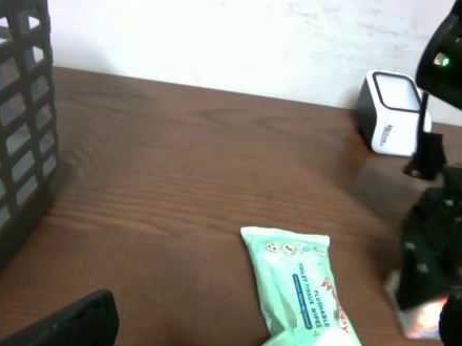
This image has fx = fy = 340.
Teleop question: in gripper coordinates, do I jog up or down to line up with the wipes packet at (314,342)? In the gripper frame, the vertical direction toward the wipes packet at (314,342) is down.
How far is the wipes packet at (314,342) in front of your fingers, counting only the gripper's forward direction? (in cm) 9.0 centimeters more.
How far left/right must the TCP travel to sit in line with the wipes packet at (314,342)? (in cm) 2.6 centimeters to the right to line up with the wipes packet at (314,342).
